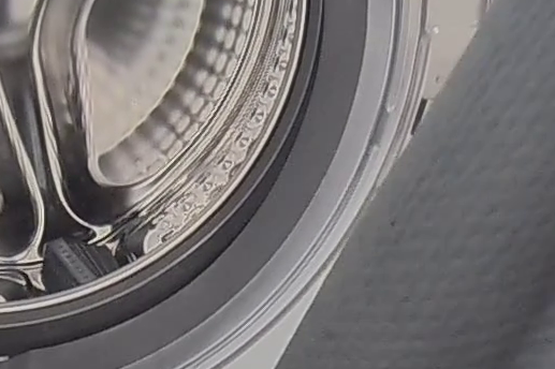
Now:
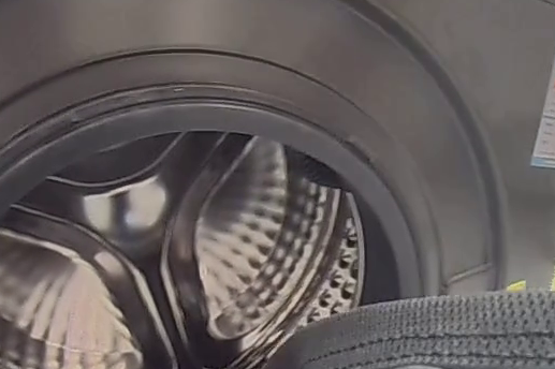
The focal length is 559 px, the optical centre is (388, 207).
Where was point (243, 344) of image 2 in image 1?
[132, 197]
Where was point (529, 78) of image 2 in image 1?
out of view
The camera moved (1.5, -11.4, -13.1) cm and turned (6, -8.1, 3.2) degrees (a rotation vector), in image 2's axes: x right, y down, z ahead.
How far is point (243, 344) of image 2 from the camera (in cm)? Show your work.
Match in image 1: (132, 197)
Lens distortion: too large to triangulate
Depth by eye ≈ 66.4 cm
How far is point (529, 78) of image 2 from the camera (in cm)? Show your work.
Match in image 1: out of view, so can't triangulate
Depth by eye ≈ 37.2 cm
